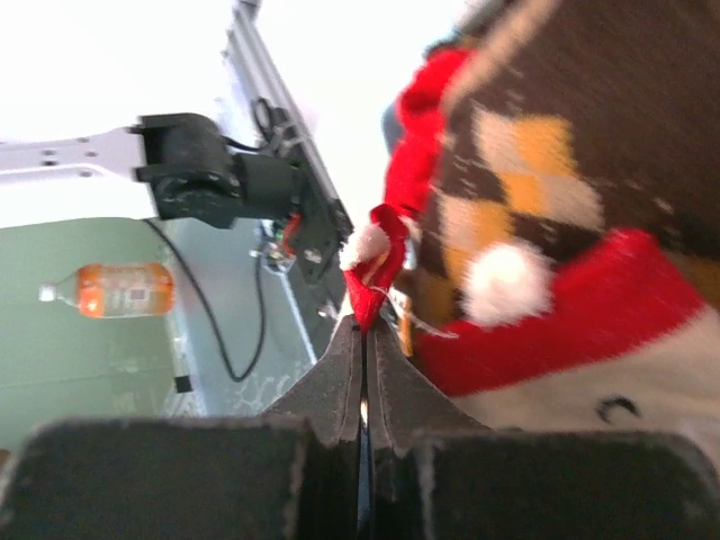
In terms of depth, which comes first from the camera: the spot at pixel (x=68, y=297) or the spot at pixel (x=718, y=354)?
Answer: spot at pixel (x=718, y=354)
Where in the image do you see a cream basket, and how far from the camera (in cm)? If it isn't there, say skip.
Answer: skip
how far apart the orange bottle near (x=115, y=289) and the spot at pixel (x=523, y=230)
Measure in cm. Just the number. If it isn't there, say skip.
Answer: 84.9
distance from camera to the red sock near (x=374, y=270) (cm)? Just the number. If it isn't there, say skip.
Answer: 13.2
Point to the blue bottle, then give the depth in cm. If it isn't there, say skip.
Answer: skip
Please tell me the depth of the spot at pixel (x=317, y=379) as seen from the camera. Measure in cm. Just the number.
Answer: 9.4
